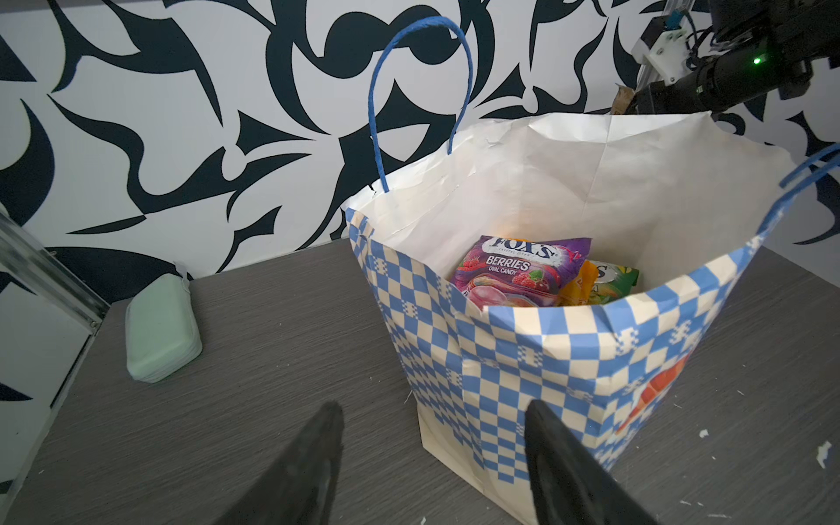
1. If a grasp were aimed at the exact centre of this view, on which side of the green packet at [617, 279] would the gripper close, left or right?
left
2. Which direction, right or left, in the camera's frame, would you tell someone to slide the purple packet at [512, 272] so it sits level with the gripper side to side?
left
